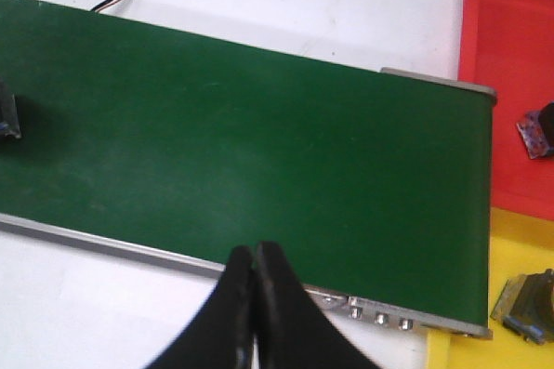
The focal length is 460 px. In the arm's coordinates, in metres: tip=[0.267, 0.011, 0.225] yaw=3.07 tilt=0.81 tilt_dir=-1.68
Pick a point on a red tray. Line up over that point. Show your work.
Red tray: pixel (507, 36)
Spot straight below the gripper: (255, 331)
Gap right in the image ≈ 0.227 m
Gap up in the image ≈ 0.244 m
Image right, in the arm's axes = (cos(yaw), sin(yaw)) = (cos(3.07), sin(3.07)) = (-0.997, 0.072)
Image up, in the arm's axes = (-sin(yaw), cos(yaw)) = (-0.072, -0.997)
Move = gap right × image right + gap up × image up = 0.227 × (-0.997, 0.072) + 0.244 × (-0.072, -0.997) = (-0.244, -0.227) m
New position = tip + move = (0.267, 0.011) + (-0.244, -0.227) = (0.023, -0.216) m
Length of the move = √((-0.244)² + (-0.227)²) = 0.333 m
Lined up before moving (within 0.02 m)? 0.333 ≥ 0.02, so no
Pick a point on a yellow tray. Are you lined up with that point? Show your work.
Yellow tray: pixel (505, 362)
Spot straight below the gripper: (255, 331)
Gap right in the image ≈ 0.166 m
Gap up in the image ≈ -0.015 m
Image right, in the arm's axes = (cos(yaw), sin(yaw)) = (cos(3.07), sin(3.07)) = (-0.997, 0.072)
Image up, in the arm's axes = (-sin(yaw), cos(yaw)) = (-0.072, -0.997)
Move = gap right × image right + gap up × image up = 0.166 × (-0.997, 0.072) + (-0.015) × (-0.072, -0.997) = (-0.164, 0.027) m
New position = tip + move = (0.267, 0.011) + (-0.164, 0.027) = (0.103, 0.038) m
Length of the move = √((-0.164)² + 0.027²) = 0.166 m
Lined up (within 0.02 m)? 0.166 ≥ 0.02, so no
